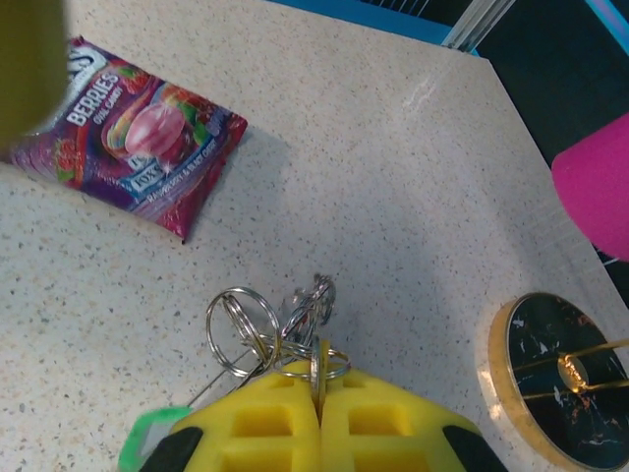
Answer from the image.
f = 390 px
How far does the camera sit from point (139, 316)? 9.7 inches.
What's the depth of the purple snack packet at (133, 138) in this frame? 10.8 inches.
Which is the more distant of point (510, 171) and point (594, 431)? Point (510, 171).
